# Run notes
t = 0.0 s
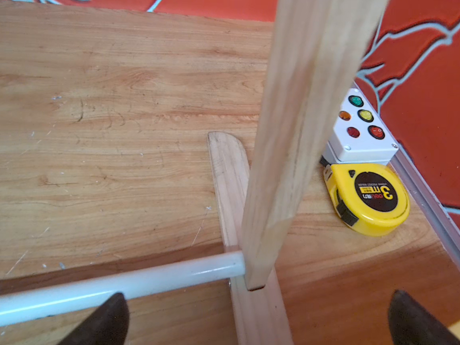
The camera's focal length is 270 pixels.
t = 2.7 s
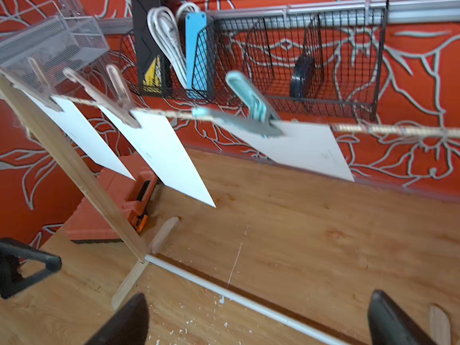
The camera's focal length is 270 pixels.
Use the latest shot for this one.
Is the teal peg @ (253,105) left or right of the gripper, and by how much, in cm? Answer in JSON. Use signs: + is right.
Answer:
{"right_cm": -0.6}
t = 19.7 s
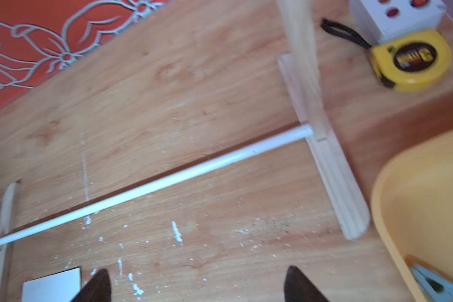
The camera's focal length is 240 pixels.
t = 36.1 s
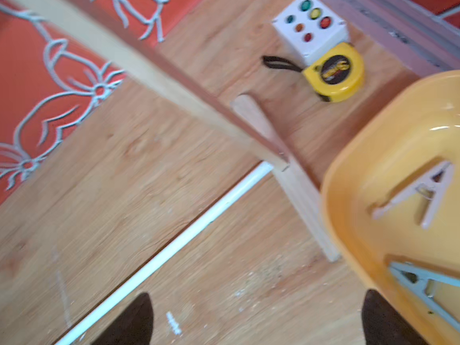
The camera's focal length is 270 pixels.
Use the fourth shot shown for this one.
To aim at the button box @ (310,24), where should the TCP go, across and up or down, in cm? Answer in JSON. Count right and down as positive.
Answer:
{"right_cm": 5.7, "down_cm": -7.3}
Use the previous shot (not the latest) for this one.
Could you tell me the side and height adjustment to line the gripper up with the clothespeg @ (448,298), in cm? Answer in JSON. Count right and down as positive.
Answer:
{"right_cm": 19.9, "down_cm": 10.1}
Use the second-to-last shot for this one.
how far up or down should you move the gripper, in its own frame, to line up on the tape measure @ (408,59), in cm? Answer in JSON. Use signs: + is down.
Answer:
{"down_cm": -5.1}
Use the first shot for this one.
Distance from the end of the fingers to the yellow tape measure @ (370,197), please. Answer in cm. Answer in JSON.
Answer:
{"result_cm": 14.1}
